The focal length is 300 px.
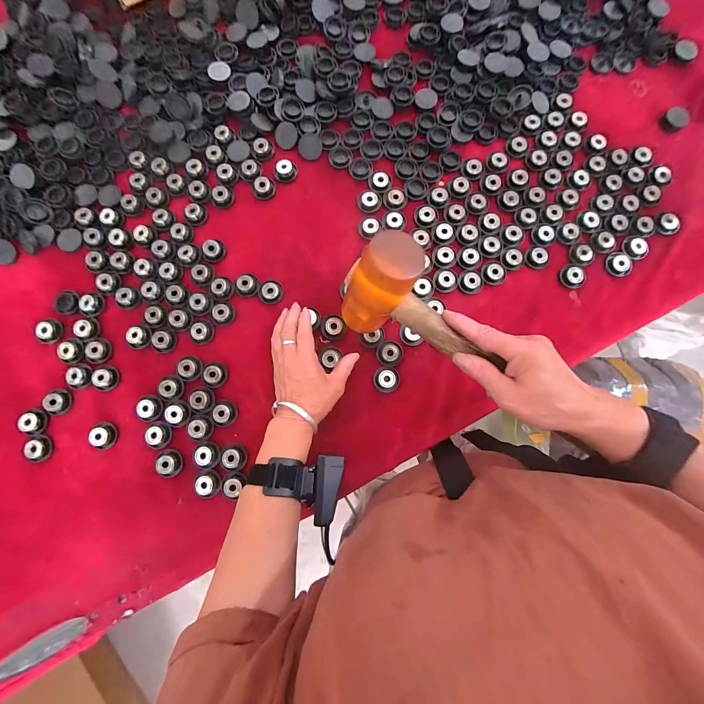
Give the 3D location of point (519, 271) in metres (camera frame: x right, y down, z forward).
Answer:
(0.227, -0.109, 0.401)

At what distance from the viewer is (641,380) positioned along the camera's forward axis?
2.131 feet

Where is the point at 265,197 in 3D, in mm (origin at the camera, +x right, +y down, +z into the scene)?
(-123, -221, 424)

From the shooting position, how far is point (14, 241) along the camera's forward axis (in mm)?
406

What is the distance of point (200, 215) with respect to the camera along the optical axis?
0.41 meters

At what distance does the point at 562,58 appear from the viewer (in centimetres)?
44.3

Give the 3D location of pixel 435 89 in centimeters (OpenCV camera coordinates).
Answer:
(12.4, -39.0, 44.0)

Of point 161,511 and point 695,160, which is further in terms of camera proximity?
point 695,160

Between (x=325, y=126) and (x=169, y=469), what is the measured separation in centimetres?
51.1

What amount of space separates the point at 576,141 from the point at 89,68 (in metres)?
0.71

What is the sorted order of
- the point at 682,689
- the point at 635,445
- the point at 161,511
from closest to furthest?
the point at 682,689 < the point at 635,445 < the point at 161,511

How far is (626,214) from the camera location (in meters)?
0.41

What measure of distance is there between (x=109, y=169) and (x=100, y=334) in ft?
0.79

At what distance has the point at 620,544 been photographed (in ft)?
0.52

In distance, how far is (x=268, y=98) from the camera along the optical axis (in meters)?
0.43

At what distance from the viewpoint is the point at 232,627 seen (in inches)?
8.35

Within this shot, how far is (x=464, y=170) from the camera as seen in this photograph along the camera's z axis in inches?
16.59

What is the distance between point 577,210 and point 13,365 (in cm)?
79.9

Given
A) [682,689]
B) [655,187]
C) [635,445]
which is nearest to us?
[682,689]

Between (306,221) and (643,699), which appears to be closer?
(643,699)

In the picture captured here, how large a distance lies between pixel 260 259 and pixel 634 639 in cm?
45.1

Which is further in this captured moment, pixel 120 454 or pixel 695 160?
pixel 695 160

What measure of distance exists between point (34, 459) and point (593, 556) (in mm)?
571
